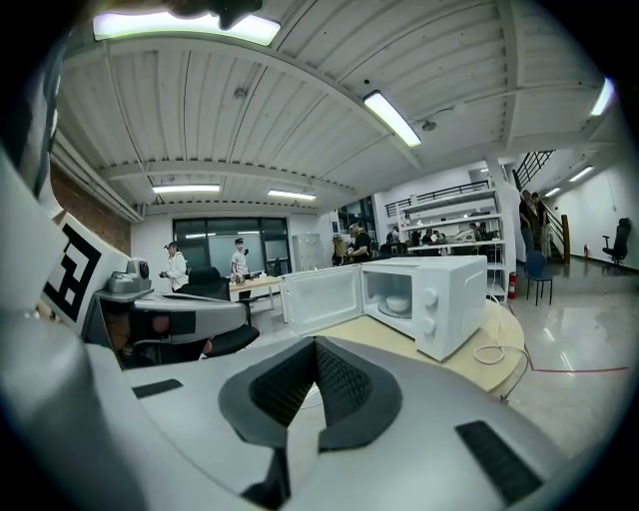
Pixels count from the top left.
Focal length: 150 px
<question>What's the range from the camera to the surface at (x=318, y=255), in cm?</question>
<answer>It's about 511.4 centimetres away.</answer>
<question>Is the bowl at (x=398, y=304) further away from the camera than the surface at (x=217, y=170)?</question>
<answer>no</answer>
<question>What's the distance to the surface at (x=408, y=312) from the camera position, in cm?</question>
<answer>It's roughly 53.3 centimetres from the lens.</answer>
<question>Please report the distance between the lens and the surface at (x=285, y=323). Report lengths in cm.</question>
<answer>Maybe 248.6 centimetres.</answer>
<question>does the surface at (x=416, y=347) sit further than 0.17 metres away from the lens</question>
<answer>yes</answer>
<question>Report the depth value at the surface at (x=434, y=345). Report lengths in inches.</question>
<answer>I'd say 11.8 inches.</answer>
